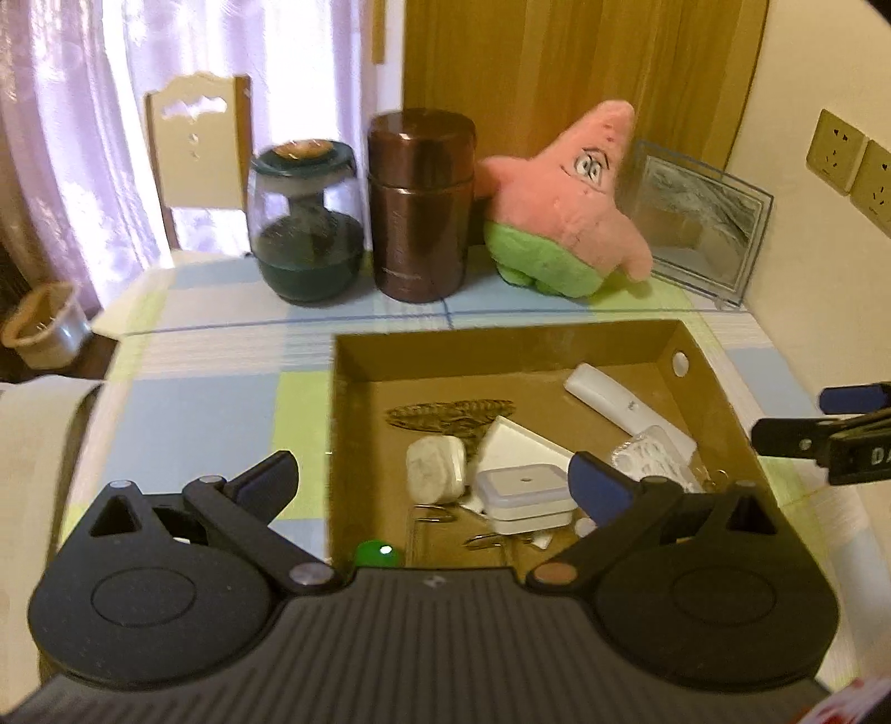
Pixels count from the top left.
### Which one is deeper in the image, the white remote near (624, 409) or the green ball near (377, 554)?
white remote

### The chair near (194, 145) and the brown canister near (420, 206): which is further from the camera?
chair

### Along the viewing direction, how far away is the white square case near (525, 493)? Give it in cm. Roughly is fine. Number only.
25

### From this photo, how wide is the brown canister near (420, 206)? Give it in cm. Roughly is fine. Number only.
11

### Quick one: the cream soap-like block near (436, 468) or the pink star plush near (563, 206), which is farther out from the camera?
pink star plush

